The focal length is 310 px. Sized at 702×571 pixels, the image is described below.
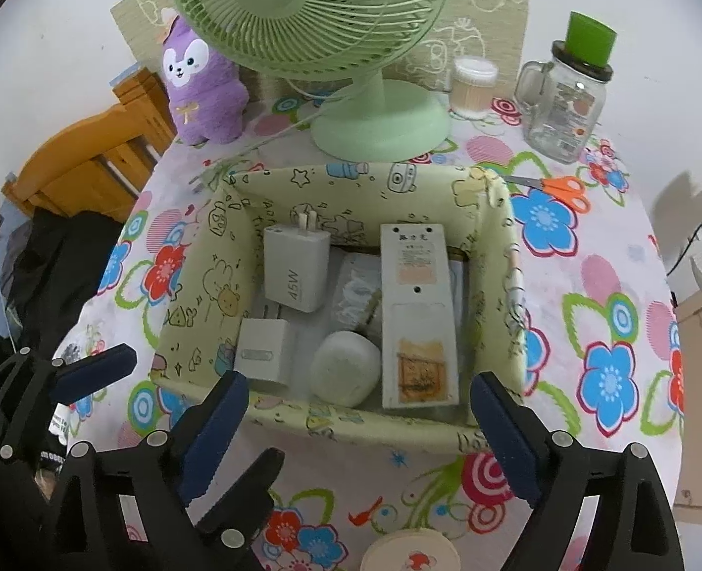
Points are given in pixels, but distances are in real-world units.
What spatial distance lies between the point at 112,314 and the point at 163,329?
0.749 feet

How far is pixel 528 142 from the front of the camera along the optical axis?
0.303 m

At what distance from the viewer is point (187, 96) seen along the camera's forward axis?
0.309 m

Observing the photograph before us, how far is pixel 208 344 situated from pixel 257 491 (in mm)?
124

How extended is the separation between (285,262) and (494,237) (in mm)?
142

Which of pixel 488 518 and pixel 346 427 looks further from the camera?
pixel 488 518

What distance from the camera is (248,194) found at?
8.26 inches

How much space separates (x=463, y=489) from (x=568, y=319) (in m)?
0.166

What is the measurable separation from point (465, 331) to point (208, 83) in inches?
16.38

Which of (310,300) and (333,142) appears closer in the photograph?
(310,300)

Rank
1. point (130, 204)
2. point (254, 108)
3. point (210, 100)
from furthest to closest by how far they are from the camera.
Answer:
point (130, 204), point (254, 108), point (210, 100)

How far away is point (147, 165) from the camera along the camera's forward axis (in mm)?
527

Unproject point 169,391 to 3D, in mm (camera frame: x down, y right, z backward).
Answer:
(58, -102, -141)

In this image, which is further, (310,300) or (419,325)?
(310,300)

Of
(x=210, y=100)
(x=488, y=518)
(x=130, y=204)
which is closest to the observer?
(x=488, y=518)

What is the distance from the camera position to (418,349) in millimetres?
170

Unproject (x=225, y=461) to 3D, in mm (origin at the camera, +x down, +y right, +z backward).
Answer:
(146, -106, -209)

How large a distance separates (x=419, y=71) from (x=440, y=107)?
9.1 centimetres

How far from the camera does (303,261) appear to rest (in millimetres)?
210

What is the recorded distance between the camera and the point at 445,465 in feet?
0.613

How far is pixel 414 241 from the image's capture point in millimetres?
199

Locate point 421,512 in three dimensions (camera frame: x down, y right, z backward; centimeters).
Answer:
(16.6, 5.0, -17.4)

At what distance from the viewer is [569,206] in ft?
0.856
